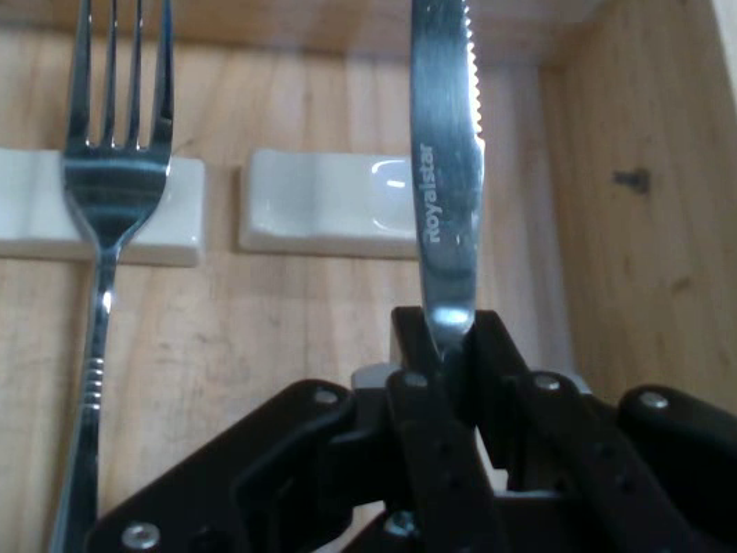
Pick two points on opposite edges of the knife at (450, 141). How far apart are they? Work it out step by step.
Real span: about 1.5 cm
Edges: (411, 141), (483, 141)
Apparent span = 483 - 411 = 72 px
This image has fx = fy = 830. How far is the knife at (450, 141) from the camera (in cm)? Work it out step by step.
Distance = focal length * real span / apparent span = 830 * 1.5 / 72 = 17.3 cm
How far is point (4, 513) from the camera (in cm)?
24.0
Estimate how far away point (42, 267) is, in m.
0.268
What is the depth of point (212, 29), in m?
0.303
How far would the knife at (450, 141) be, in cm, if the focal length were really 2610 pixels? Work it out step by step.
Distance = focal length * real span / apparent span = 2610 * 1.5 / 72 = 54.4 cm
